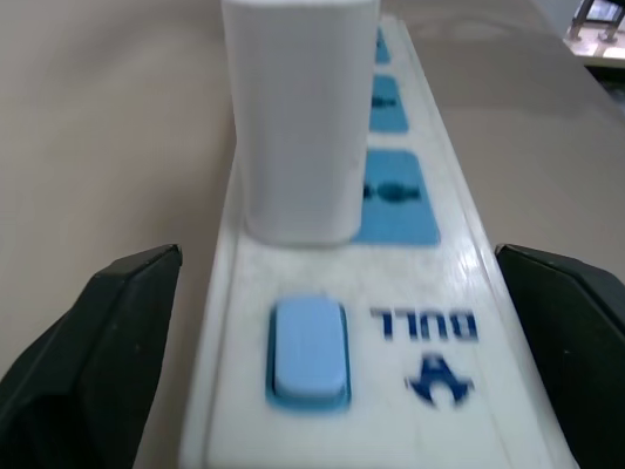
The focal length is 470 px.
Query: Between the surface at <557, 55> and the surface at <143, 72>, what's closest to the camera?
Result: the surface at <143, 72>
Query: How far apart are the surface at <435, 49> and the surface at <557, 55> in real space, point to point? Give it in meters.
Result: around 0.080 m
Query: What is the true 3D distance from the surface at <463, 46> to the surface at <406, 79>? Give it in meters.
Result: around 0.144 m
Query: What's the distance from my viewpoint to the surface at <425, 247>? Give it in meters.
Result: around 0.095 m
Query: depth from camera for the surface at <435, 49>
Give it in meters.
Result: around 0.259 m
